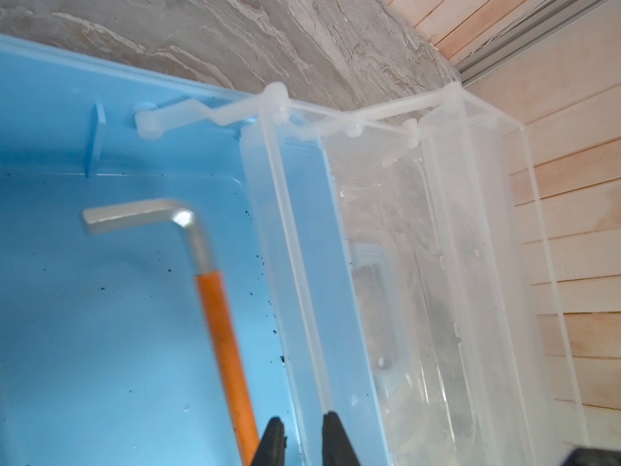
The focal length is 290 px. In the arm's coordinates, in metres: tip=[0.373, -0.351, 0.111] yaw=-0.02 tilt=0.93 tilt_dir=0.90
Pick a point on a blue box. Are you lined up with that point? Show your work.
Blue box: pixel (32, 313)
Where the gripper would land if lowered vertically: (197, 394)
Error right in the image ≈ -0.075 m
Error up in the image ≈ 0.041 m
Image right, in the arm's axes = (cos(yaw), sin(yaw)) = (cos(-0.02), sin(-0.02)) = (1.000, -0.020)
Image up, in the arm's axes = (-sin(yaw), cos(yaw)) = (0.020, 1.000)
Move = error right × image right + error up × image up = -0.075 × (1.000, -0.020) + 0.041 × (0.020, 1.000) = (-0.074, 0.043) m
New position = tip + move = (0.373, -0.351) + (-0.074, 0.043) = (0.299, -0.308) m
Distance to move = √((-0.074)² + 0.043²) = 0.086 m
Lined up (within 0.02 m)? 0.086 ≥ 0.02, so no
